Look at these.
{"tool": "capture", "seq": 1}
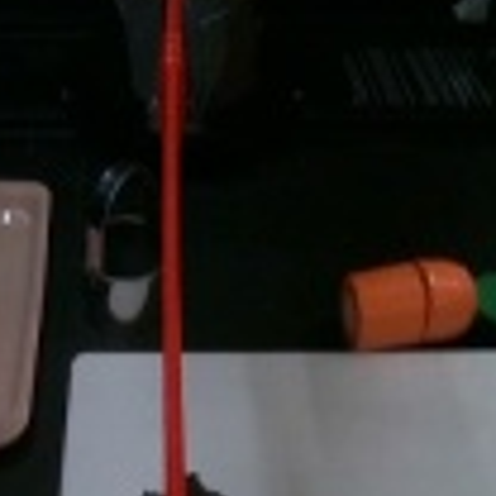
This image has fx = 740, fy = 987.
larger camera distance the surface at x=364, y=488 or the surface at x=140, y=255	surface at x=140, y=255
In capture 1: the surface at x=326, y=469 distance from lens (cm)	35
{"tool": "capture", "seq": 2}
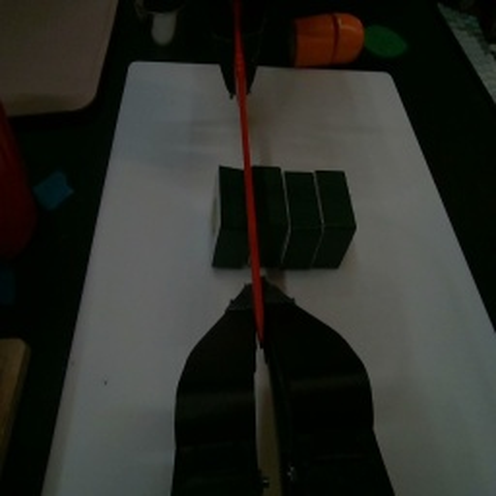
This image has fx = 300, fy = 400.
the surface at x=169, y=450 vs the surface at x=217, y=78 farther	surface at x=217, y=78
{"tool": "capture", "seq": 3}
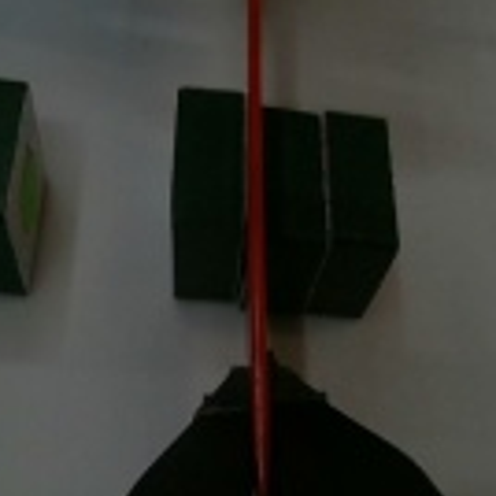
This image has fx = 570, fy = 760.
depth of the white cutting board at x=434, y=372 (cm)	18
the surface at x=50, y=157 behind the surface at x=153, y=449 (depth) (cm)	3
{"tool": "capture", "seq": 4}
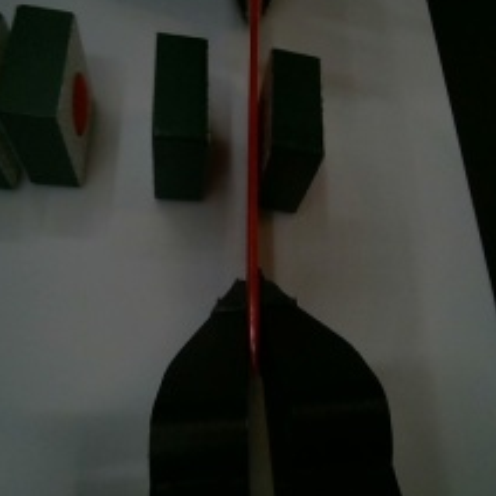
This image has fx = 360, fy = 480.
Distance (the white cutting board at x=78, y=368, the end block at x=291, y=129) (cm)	9
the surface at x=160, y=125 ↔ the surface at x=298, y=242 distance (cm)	6
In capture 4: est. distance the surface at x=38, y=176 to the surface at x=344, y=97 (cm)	12
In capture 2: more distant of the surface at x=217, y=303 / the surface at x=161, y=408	surface at x=217, y=303
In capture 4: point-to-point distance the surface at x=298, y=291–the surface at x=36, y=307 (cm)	9
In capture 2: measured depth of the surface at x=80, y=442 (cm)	13
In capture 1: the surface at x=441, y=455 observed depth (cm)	36
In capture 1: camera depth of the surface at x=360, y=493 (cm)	34
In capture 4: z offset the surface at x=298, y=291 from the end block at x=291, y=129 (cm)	2
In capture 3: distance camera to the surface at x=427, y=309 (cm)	19
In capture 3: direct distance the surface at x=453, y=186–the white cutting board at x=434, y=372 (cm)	6
